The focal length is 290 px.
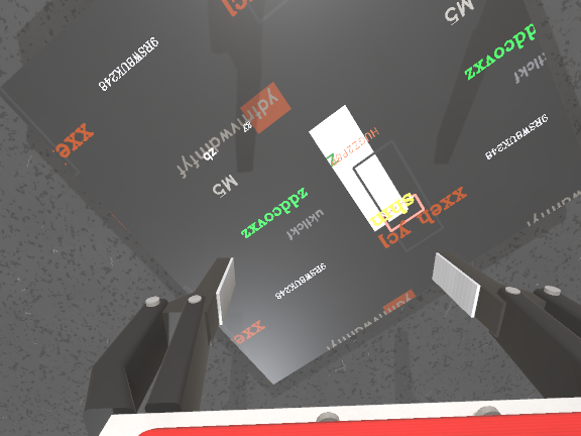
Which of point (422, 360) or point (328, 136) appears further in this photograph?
point (422, 360)

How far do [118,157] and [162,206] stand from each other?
0.117 ft

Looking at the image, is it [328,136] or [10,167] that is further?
[10,167]

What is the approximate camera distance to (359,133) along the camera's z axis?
17.0 centimetres

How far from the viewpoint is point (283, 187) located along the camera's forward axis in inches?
6.94

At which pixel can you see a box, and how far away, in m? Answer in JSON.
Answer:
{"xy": [307, 140], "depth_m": 0.170}

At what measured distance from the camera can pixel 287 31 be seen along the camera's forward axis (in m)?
0.156

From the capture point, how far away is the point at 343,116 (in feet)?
0.549

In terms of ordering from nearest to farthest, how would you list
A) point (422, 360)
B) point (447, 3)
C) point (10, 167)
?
point (447, 3) < point (10, 167) < point (422, 360)

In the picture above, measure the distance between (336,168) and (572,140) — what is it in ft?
0.472

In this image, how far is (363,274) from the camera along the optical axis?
0.633 feet

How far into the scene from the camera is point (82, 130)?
0.540ft

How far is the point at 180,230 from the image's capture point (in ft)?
0.594

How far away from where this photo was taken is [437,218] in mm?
185

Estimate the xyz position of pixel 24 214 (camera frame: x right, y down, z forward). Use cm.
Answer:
(-17.9, -0.2, 19.8)

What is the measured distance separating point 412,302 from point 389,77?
162mm

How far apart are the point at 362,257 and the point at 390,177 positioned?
5.4cm

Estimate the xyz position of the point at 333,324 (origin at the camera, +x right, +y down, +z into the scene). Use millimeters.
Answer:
(30, 75, 202)
